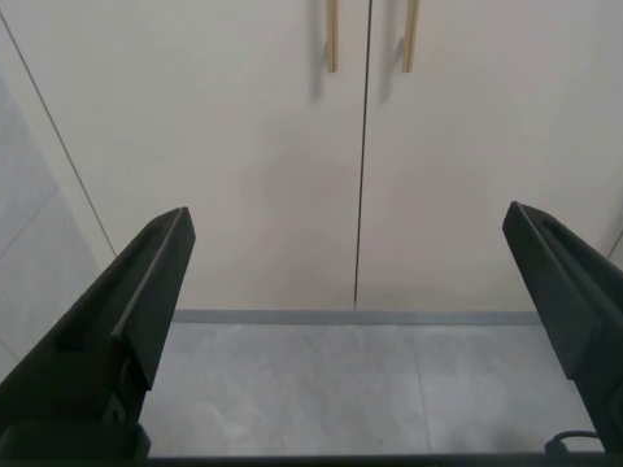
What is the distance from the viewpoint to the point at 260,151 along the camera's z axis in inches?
23.26

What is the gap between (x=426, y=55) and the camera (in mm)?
491

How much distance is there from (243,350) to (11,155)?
538 mm

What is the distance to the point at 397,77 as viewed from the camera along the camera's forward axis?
51.1cm

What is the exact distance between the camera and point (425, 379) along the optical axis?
0.822 meters

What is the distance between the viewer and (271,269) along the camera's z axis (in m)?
0.751

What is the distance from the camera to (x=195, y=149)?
0.593 metres

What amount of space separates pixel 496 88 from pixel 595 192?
0.796ft

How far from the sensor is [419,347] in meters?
0.871

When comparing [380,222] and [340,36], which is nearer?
[340,36]

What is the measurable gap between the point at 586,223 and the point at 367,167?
14.18 inches

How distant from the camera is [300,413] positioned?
2.570 ft

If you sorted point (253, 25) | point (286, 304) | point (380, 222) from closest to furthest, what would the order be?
point (253, 25) < point (380, 222) < point (286, 304)

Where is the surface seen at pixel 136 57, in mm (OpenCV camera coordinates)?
(-208, -211, 511)

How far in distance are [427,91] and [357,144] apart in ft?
0.369

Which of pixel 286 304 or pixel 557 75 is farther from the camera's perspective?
pixel 286 304

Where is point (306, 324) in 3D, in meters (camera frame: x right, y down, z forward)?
(-0.009, 0.197, 0.914)

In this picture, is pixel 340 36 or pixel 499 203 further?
pixel 499 203

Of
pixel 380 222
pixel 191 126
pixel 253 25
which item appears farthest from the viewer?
pixel 380 222

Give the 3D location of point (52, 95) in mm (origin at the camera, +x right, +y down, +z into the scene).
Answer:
(-331, -177, 546)

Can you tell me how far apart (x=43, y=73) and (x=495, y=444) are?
0.895 metres

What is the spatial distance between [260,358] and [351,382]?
190mm

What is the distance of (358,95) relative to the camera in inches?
20.89
